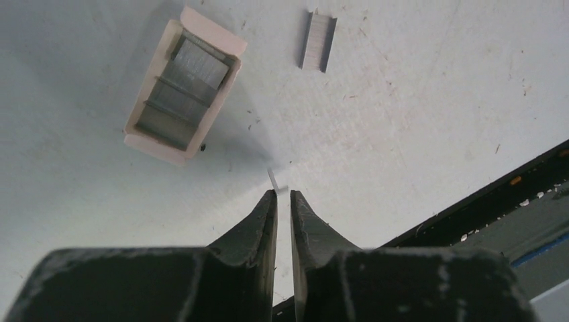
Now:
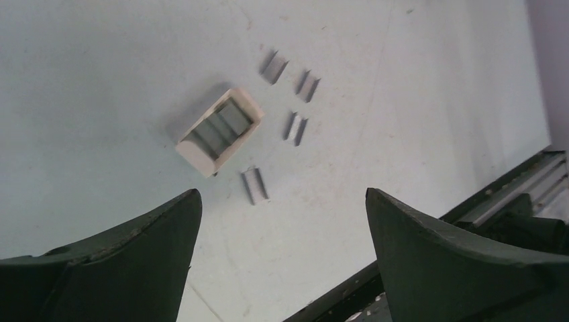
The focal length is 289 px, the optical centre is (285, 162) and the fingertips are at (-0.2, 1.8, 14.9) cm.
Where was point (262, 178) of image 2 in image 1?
[272, 136]
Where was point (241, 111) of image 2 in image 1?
[207, 48]
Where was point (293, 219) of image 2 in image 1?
[331, 175]
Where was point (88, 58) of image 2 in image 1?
out of view
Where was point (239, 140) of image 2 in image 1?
[220, 94]
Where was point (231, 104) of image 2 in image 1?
[185, 42]
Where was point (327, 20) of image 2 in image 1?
out of view
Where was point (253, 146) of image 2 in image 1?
[250, 92]
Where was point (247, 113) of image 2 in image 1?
[217, 48]
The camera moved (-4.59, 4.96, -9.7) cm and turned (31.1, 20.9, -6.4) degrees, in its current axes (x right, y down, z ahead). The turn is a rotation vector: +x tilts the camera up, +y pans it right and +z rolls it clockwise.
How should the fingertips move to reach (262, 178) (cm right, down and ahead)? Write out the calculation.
Match in image 1: (272, 136)
Lens distortion: small
With the camera's turn undone = (272, 136) rotated by (-31.1, -20.9, 6.4) degrees = (142, 301)
Parallax in y = 301 - 178 = 123 px
Pixels from centre = 301 - 162 = 139 px
Depth = (focal length * move down - pixels from centre * move ahead) / parallax = (289 * 4.96 - 139 * (-9.7)) / 123 = (1433.44 - (-1348.3)) / 123 = 2781.74 / 123 = 22.6 cm
Right of the camera = (x - centre x) * depth / focal length = (262 - 285) * 22.6 / 289 = -1.8 cm
Down from the camera = (y - centre y) * depth / focal length = (178 - 162) * 22.6 / 289 = 1.3 cm
From the fingertips = (right, down, depth) - fingertips = (-1.8, 1.3, 22.6) - (-0.2, 1.8, 14.9) = (-1.6, -0.5, 7.7) cm
Between the fingers? no
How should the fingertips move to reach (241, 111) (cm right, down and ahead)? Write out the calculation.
Match in image 1: (207, 48)
Lens distortion: small
With the camera's turn undone = (207, 48) rotated by (-31.1, -20.9, 6.4) degrees = (91, 192)
Parallax in x = 91 - 241 = -150 px
Pixels from centre = 91 - 285 = -194 px
Depth = (focal length * move right - pixels from centre * move ahead) / parallax = (289 * (-4.59) - (-194) * (-9.7)) / (-150) = (-1326.51 - 1881.8) / (-150) = -3208.31 / (-150) = 21.4 cm
Right of the camera = (x - centre x) * depth / focal length = (241 - 285) * 21.4 / 289 = -3.3 cm
Down from the camera = (y - centre y) * depth / focal length = (111 - 162) * 21.4 / 289 = -3.8 cm
From the fingertips = (right, down, depth) - fingertips = (-3.3, -3.8, 21.4) - (-0.2, 1.8, 14.9) = (-3.1, -5.6, 6.5) cm
Between the fingers? no
